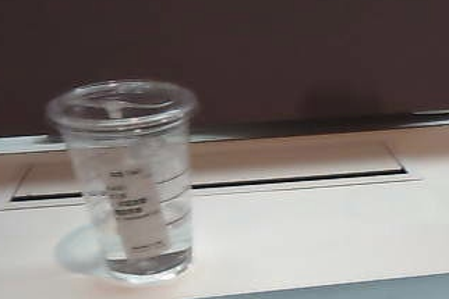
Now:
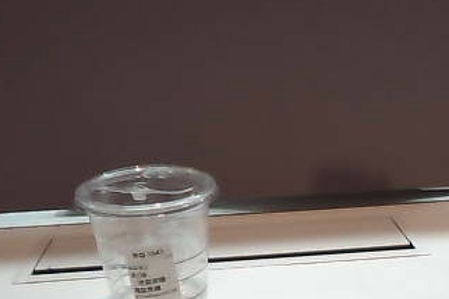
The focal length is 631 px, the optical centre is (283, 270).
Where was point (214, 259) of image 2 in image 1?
[197, 185]
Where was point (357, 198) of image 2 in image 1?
[348, 122]
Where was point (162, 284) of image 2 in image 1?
[143, 206]
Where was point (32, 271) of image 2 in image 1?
[11, 198]
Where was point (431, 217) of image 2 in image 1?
[424, 142]
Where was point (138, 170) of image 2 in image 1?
[113, 85]
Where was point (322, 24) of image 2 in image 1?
out of view
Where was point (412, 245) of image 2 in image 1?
[403, 170]
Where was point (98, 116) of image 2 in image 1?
[74, 33]
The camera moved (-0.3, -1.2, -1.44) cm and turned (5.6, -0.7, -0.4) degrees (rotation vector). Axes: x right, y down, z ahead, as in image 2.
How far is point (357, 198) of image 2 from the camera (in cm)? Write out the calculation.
Same point in image 1: (348, 122)
Lens distortion: small
Without the rotation = (348, 122) rotated by (-5.6, 0.7, 0.4) degrees = (355, 186)
Disparity in y = 186 - 198 = -12 px
Pixels from centre = 186 - 270 = -84 px
Depth = (focal length * move down - pixels from centre * move ahead) / disparity = (631 * (-1.2) - (-84) * (-1.44)) / (-12) = (-757.2 - 120.96) / (-12) = -878.16 / (-12) = 73.2 cm
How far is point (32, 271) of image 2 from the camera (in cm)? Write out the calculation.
Same point in image 1: (11, 198)
Lens distortion: small
Without the rotation = (11, 198) rotated by (-5.6, 0.7, 0.4) degrees = (22, 258)
Disparity in y = 258 - 271 = -13 px
Pixels from centre = 258 - 270 = -12 px
Depth = (focal length * move down - pixels from centre * move ahead) / disparity = (631 * (-1.2) - (-12) * (-1.44)) / (-13) = (-757.2 - 17.28) / (-13) = -774.48 / (-13) = 59.6 cm
